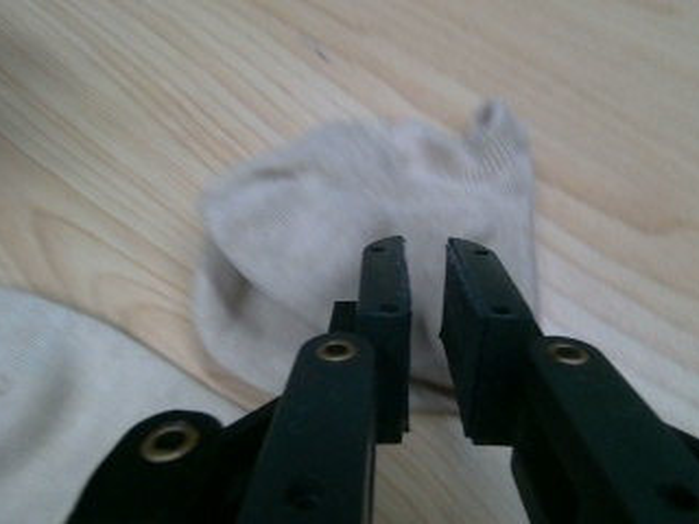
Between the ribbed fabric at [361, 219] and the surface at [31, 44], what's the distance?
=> ~0.152 meters
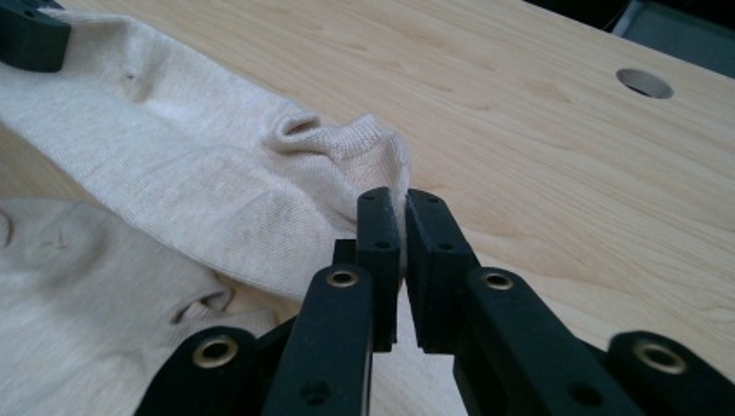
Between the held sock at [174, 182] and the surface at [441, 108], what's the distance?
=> ~0.208 meters
